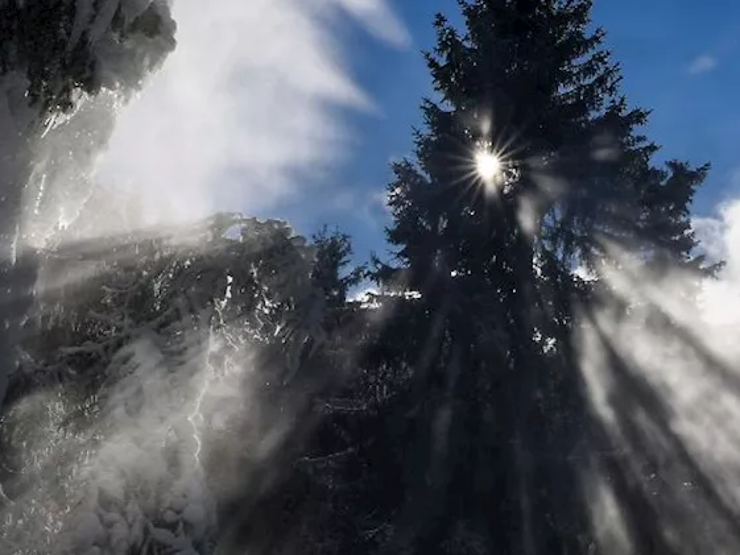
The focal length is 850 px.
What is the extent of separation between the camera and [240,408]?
843 centimetres

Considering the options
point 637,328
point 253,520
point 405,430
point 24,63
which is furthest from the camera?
point 637,328

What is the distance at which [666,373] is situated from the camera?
12.5 meters

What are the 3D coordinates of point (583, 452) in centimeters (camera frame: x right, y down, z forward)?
(263, 216, 1006)

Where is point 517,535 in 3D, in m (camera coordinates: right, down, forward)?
(1.71, 3.00, 9.55)

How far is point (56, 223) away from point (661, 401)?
873cm

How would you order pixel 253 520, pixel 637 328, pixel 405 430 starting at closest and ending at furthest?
pixel 253 520
pixel 405 430
pixel 637 328

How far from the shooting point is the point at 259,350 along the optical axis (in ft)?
23.9

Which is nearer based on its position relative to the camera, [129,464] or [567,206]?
[129,464]

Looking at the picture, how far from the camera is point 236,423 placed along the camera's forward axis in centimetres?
849

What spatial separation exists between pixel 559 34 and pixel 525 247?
4.29m

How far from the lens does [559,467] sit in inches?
391

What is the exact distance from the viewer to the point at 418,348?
11.2 meters

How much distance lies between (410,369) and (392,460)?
1.29 metres

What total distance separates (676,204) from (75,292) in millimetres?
13960

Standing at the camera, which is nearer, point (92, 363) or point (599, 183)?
point (92, 363)

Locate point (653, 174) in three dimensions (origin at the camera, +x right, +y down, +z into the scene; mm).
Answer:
(6002, -2207, 17357)

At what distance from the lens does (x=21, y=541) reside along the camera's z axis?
5.82m

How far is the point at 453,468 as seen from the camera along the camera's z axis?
10.0 meters

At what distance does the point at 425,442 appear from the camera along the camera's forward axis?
33.2ft

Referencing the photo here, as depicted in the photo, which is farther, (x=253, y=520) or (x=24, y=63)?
(x=253, y=520)

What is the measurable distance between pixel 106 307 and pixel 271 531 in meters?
3.51

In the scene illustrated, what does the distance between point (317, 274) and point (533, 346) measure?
3839mm
